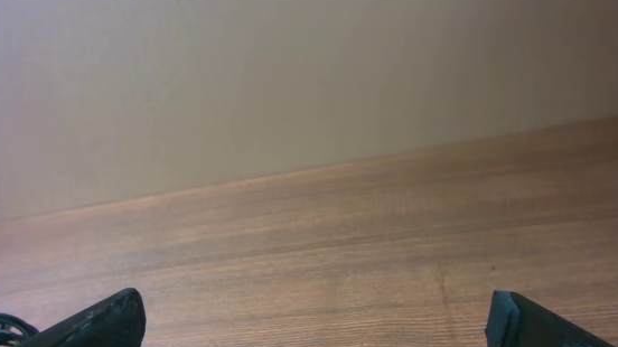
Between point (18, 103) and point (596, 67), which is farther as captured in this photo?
point (18, 103)

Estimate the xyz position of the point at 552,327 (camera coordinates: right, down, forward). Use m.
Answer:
(0.049, 0.031, 0.071)

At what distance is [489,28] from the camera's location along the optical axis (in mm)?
519

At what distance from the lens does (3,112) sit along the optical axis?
643mm

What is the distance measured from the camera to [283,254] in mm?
429

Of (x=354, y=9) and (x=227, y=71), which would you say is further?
(x=227, y=71)

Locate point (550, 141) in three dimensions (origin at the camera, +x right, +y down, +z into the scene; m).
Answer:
(0.362, -0.048, 0.529)

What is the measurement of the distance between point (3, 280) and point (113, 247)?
15.4 cm

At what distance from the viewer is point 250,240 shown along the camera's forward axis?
0.474 m

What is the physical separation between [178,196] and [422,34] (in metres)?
0.486

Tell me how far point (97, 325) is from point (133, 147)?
0.638m

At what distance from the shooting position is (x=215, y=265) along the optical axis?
440mm

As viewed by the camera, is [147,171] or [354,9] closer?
[354,9]

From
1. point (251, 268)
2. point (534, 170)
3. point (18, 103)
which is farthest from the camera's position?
point (18, 103)

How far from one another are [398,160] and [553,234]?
0.267m

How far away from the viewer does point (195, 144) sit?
0.640m

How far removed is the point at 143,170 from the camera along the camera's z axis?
2.202ft

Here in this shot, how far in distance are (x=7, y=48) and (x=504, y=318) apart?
0.768m

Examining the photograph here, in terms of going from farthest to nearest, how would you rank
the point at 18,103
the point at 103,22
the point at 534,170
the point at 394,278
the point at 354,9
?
the point at 18,103 → the point at 103,22 → the point at 354,9 → the point at 534,170 → the point at 394,278

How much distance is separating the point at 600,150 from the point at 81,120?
2.651 feet

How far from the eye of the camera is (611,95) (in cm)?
54.4

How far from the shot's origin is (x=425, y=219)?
16.71 inches

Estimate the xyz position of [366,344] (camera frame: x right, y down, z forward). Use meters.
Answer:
(0.047, 0.139, 0.292)
